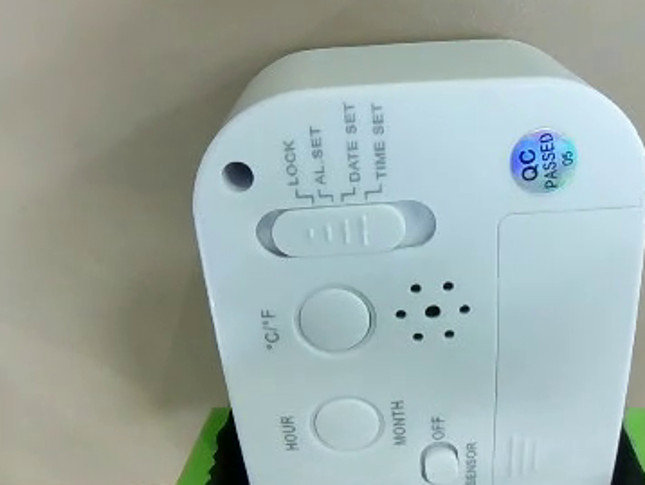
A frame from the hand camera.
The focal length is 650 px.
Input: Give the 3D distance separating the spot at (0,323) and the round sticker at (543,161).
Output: 142 millimetres
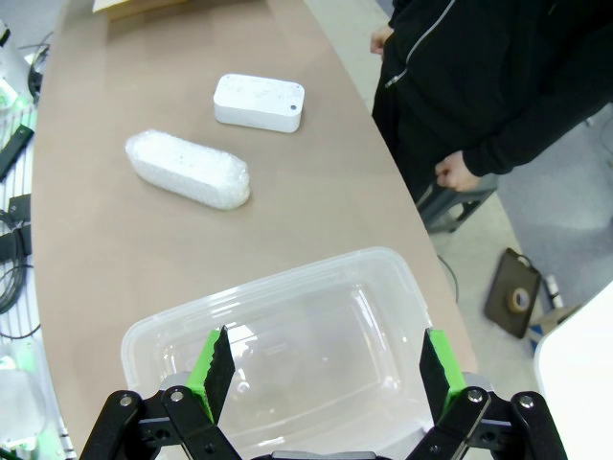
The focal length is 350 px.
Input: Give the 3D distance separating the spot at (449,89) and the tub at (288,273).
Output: 438 millimetres
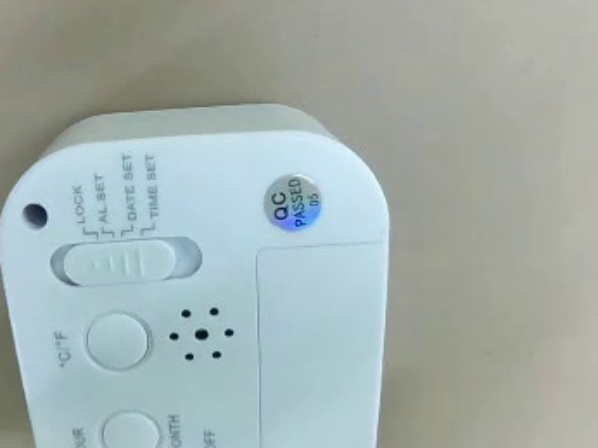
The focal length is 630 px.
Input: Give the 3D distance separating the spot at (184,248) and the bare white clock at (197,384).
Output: 27 millimetres
